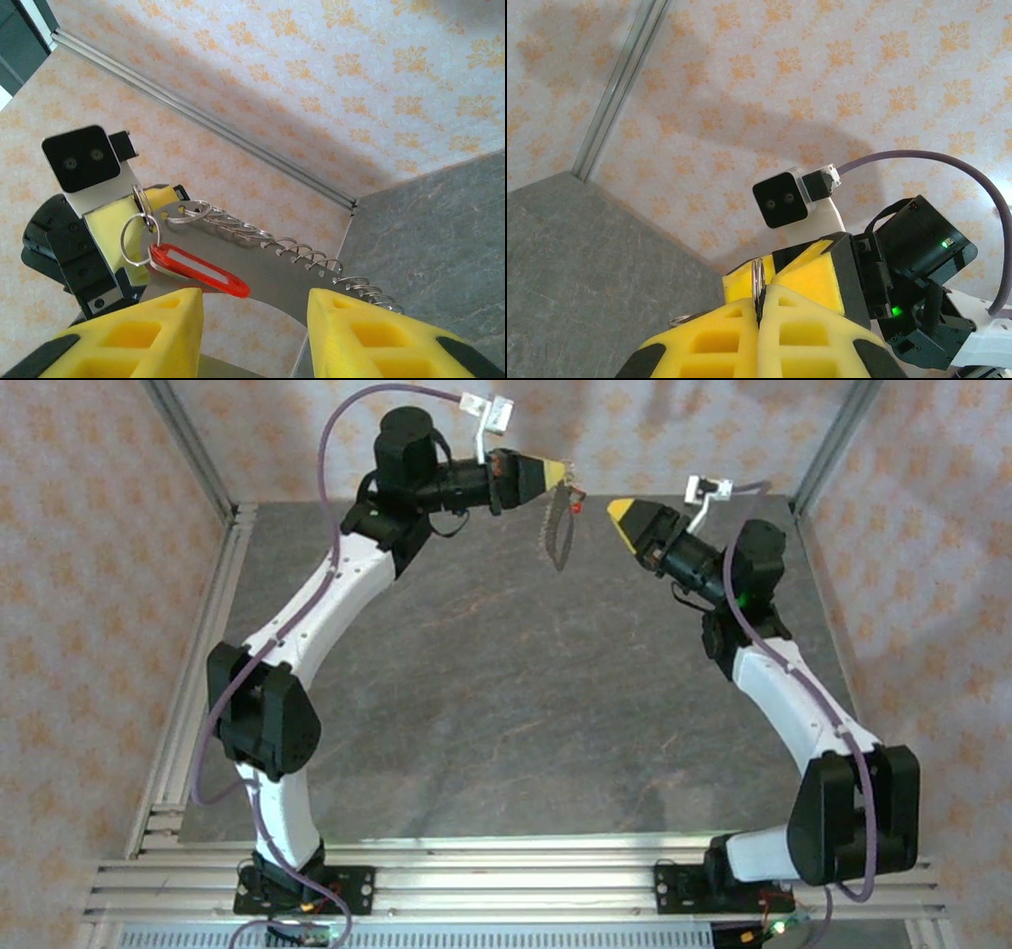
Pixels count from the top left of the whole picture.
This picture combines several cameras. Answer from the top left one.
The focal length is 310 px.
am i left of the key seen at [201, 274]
No
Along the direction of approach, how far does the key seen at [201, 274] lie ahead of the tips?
Close to 0.043 meters.
